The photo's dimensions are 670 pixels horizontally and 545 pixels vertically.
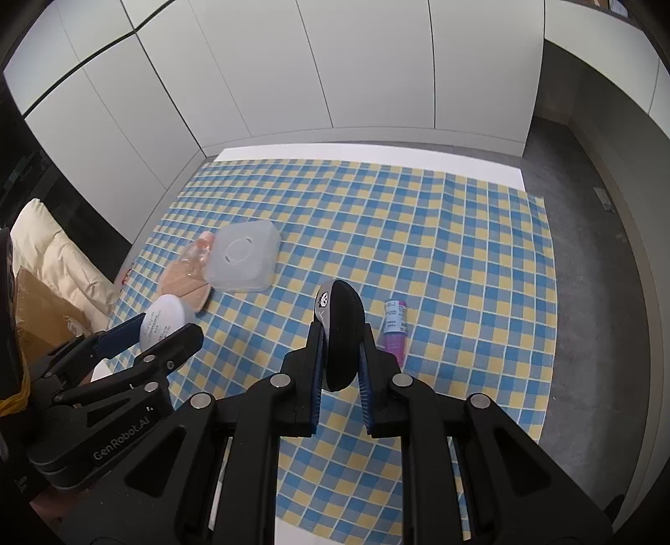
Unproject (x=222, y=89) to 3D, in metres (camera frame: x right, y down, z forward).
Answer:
(-0.561, -0.866, 0.972)

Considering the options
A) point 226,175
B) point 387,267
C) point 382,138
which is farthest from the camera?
point 382,138

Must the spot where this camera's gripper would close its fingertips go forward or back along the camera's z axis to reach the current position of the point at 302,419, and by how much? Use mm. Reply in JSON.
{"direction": "back", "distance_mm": 67}

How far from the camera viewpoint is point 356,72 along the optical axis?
82.1cm

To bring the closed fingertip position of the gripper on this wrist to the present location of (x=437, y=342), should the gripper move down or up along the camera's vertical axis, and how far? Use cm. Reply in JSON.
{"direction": "down", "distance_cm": 3.1}

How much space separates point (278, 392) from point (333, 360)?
0.038 m

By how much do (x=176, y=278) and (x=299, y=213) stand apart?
0.556 ft

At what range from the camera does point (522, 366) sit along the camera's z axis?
17.1 cm

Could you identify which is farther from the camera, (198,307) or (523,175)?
(523,175)

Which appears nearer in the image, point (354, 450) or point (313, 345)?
point (313, 345)

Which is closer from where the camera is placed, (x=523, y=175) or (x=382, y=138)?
(x=523, y=175)

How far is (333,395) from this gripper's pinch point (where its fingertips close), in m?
0.103

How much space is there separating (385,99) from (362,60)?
197mm

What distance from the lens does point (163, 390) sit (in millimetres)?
87

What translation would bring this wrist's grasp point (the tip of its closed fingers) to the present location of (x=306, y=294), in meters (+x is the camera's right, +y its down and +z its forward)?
(-0.031, -0.007, 0.126)

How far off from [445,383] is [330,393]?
0.098 m

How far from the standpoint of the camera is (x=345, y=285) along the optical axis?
0.117 meters

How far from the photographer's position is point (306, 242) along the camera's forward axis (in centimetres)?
29.0

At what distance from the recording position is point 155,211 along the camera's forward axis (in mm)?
1149

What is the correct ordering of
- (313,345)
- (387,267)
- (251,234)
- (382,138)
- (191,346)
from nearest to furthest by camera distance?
(313,345)
(191,346)
(387,267)
(251,234)
(382,138)

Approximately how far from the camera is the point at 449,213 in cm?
26.8

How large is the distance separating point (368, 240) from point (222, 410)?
0.232 metres

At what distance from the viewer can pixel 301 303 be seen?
0.825 feet

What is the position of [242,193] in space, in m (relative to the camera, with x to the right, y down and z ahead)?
(-0.143, -0.109, 0.365)

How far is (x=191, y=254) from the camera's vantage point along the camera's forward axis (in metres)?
0.269

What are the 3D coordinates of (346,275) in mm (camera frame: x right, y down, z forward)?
(10, 11, 257)

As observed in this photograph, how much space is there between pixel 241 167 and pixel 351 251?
0.904 ft
